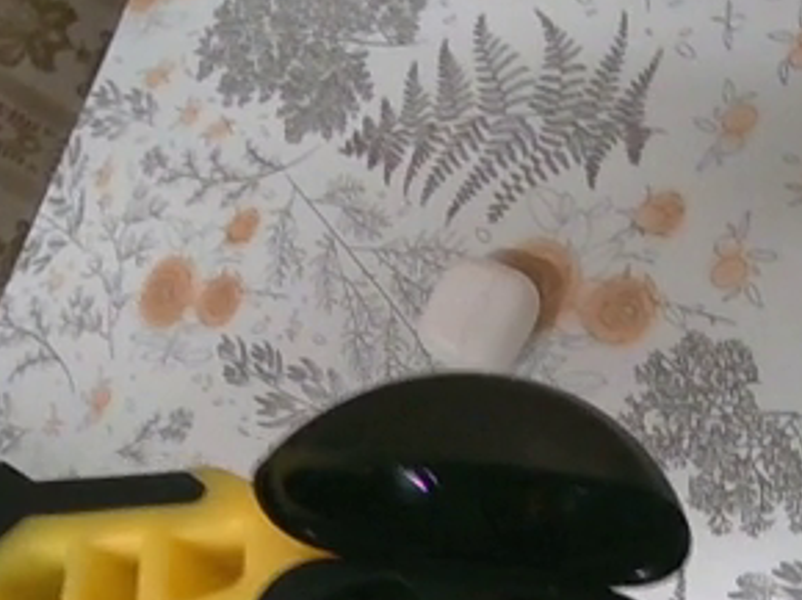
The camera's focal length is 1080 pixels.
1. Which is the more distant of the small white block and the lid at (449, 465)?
small white block
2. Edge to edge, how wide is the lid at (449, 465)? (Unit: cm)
2.1
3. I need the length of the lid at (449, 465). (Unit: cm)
4.2
